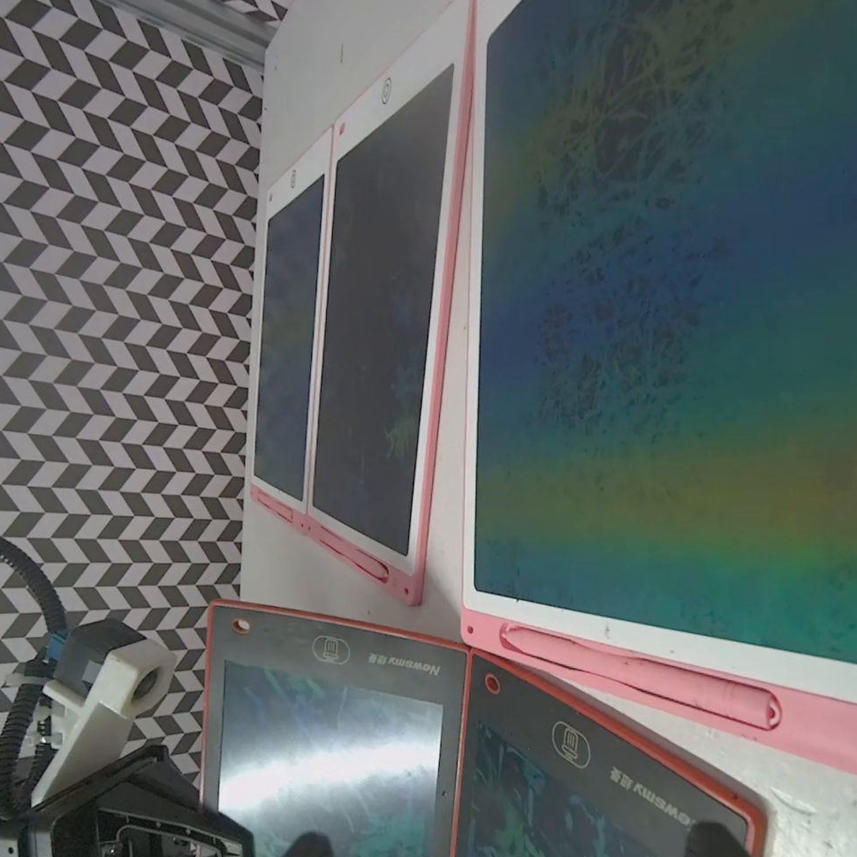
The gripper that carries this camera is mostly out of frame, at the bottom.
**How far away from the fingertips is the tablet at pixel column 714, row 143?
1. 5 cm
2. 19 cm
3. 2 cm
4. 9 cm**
2

